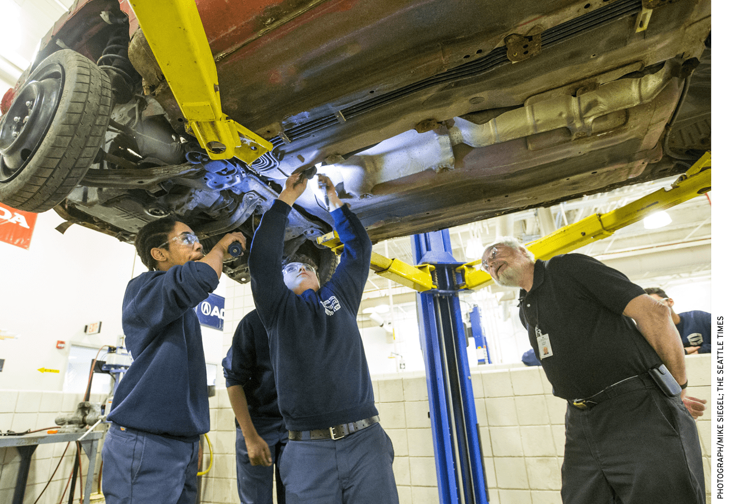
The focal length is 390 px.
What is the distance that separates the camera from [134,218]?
2070 millimetres

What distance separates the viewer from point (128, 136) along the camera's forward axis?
5.31 feet

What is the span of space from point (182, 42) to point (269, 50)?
28cm

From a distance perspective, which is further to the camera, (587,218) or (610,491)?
(587,218)

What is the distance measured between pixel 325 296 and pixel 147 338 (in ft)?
2.43

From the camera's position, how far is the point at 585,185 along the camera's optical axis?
2.21 m

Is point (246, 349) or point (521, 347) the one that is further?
point (521, 347)

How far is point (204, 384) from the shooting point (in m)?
1.68

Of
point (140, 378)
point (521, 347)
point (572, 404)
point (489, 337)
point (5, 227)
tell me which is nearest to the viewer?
point (140, 378)

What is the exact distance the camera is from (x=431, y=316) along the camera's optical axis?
329 cm

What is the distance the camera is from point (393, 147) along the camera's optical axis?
6.50 ft

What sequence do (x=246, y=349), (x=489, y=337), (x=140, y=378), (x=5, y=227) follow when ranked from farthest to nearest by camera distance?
(x=489, y=337) > (x=5, y=227) > (x=246, y=349) > (x=140, y=378)

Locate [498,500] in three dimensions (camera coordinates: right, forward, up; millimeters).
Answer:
(1112, 3225, -2059)

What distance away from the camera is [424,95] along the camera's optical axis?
1.43 m

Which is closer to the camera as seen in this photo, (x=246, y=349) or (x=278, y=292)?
(x=278, y=292)

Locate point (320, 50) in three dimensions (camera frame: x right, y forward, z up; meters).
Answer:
(-0.14, 1.27, 0.66)

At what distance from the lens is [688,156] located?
214 cm

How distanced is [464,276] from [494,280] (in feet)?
2.36

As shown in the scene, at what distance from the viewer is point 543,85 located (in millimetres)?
1474

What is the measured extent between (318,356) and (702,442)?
3.25m

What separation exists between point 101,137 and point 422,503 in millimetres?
3567

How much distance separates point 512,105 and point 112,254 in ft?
22.4

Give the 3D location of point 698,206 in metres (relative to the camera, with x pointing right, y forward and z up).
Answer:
(7.61, 8.87, 1.03)
